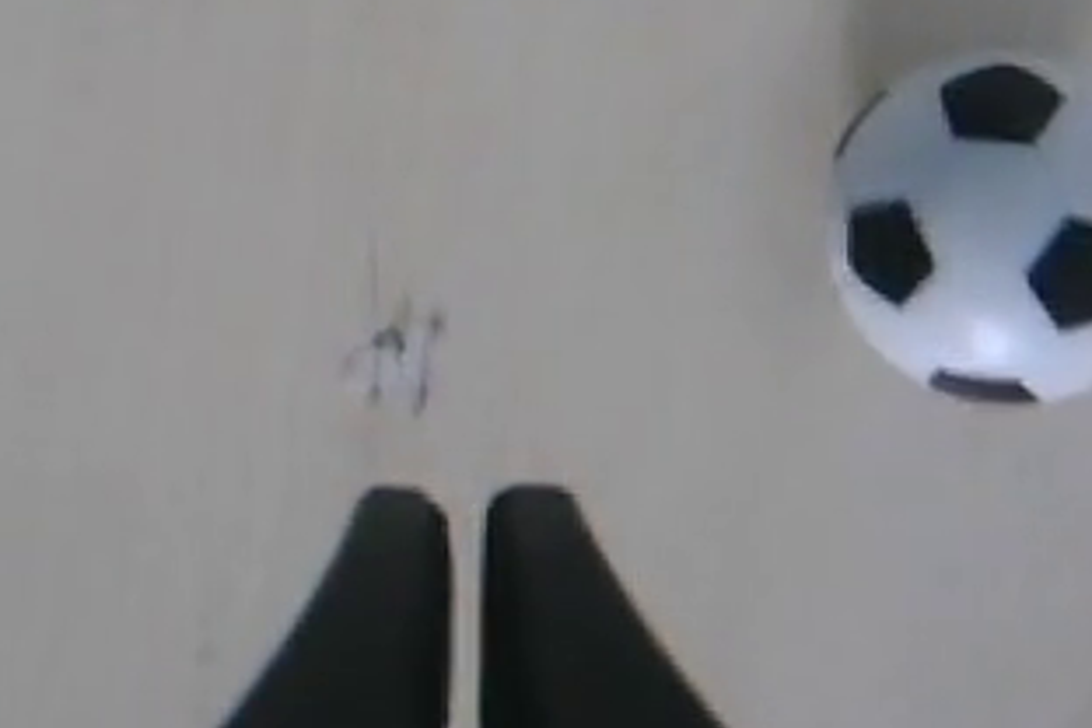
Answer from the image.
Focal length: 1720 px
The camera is 184 mm above the table.
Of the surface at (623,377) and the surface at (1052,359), the surface at (623,377) is lower.
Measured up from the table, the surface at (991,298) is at 32 mm.
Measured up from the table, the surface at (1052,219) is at 33 mm.
